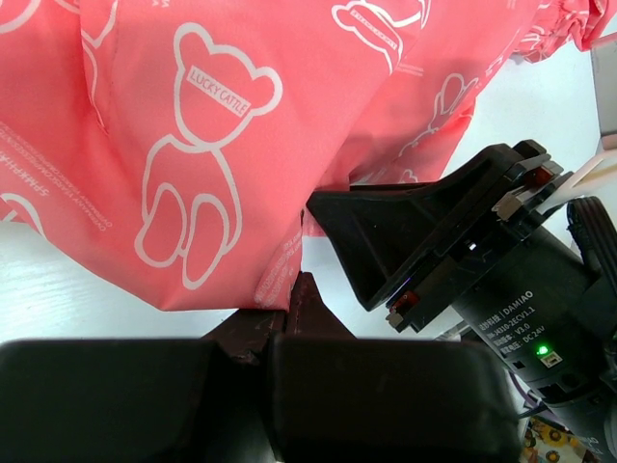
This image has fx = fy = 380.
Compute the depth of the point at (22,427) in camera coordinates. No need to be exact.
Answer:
about 3 centimetres
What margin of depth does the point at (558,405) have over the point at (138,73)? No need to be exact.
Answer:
about 3 centimetres
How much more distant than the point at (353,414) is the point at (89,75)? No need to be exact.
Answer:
about 10 centimetres
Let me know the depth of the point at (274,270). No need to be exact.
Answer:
about 12 centimetres
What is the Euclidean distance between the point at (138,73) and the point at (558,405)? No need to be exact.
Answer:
about 20 centimetres
